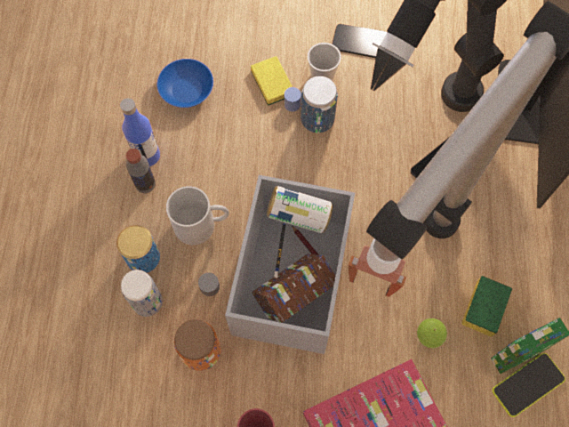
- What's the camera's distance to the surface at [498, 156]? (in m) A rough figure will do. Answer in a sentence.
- The depth of the surface at [498, 156] is 1.7 meters.
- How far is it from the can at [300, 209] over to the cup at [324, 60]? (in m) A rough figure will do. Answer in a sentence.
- The estimated distance from the cup at [324, 60] to the can at [300, 209] is 0.5 meters.
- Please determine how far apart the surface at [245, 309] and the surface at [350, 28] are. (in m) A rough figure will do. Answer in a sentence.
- The distance of the surface at [245, 309] from the surface at [350, 28] is about 0.8 meters.
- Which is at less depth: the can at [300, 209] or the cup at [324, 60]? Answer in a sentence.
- For the can at [300, 209] versus the cup at [324, 60], closer to the camera is the can.
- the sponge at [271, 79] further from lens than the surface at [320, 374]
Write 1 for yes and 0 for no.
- 1
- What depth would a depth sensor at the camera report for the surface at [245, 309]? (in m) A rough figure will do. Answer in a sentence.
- In this image, the depth of the surface at [245, 309] is roughly 1.6 meters.
